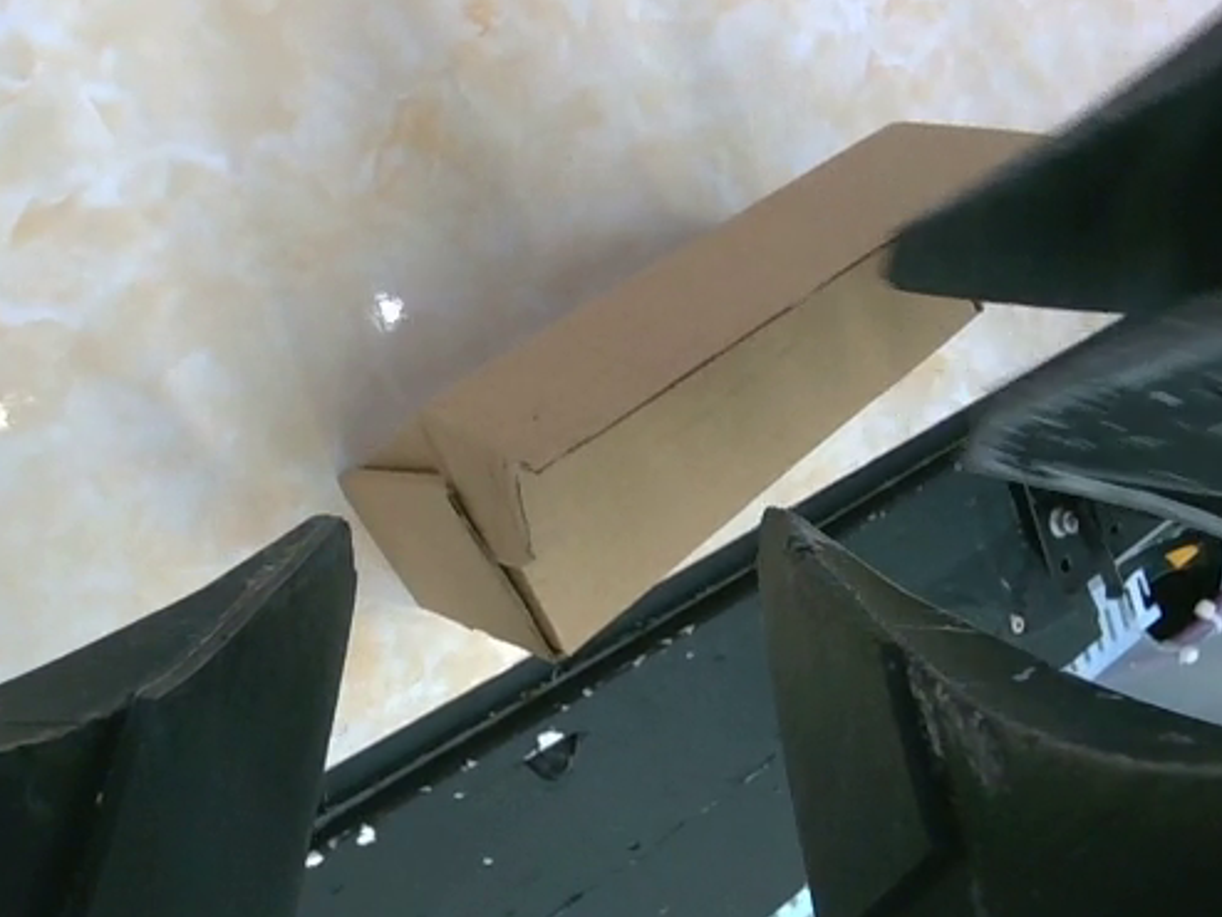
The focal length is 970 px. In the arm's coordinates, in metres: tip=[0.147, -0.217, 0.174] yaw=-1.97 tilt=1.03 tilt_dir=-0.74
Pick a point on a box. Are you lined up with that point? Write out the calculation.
Box: pixel (546, 491)
Going straight down, the gripper lands at: (301, 513)
Error right in the image ≈ 0.023 m
Error up in the image ≈ 0.007 m
Image right, in the arm's axes = (cos(yaw), sin(yaw)) = (cos(-1.97), sin(-1.97)) = (-0.389, -0.921)
Image up, in the arm's axes = (-sin(yaw), cos(yaw)) = (0.921, -0.389)
Move = error right × image right + error up × image up = 0.023 × (-0.389, -0.921) + 0.007 × (0.921, -0.389) = (-0.002, -0.024) m
New position = tip + move = (0.147, -0.217) + (-0.002, -0.024) = (0.145, -0.241) m
Distance to move = √((-0.002)² + (-0.024)²) = 0.024 m
Lined up (within 0.02 m)? 0.024 ≥ 0.02, so no
